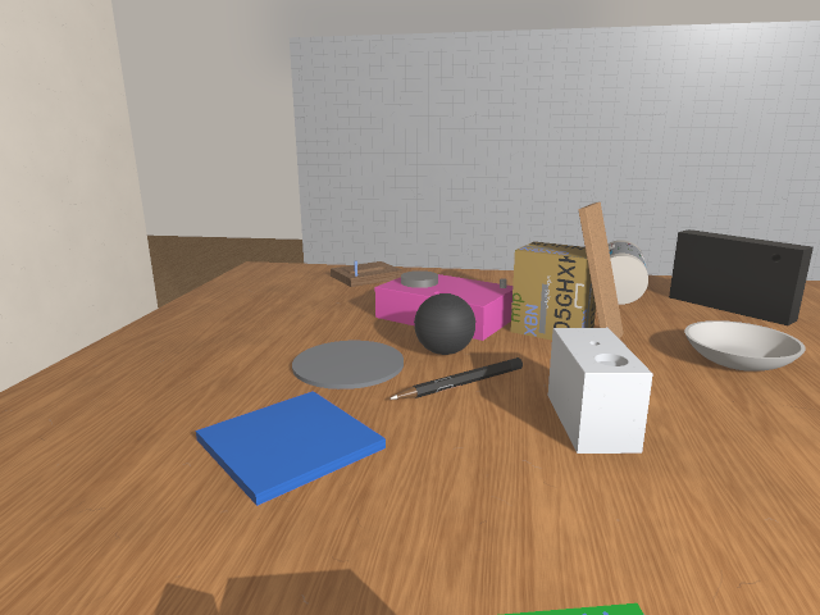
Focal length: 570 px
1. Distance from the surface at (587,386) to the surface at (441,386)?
13.0 cm
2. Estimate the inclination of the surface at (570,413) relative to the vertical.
0°
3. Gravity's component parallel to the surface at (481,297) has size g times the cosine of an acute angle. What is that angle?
90°
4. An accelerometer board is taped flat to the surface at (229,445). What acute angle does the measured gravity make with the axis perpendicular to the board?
0°
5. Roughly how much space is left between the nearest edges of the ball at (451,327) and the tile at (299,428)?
11.6 cm
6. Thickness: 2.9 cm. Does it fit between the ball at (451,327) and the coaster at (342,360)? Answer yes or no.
no
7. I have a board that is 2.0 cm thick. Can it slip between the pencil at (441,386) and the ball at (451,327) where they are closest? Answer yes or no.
yes
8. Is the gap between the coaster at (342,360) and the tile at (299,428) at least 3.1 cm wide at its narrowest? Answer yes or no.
no
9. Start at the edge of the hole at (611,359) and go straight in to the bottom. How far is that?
0.6 cm
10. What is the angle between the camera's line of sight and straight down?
72°
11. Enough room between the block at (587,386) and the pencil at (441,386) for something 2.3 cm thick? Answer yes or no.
yes
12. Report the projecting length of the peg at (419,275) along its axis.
0.8 cm
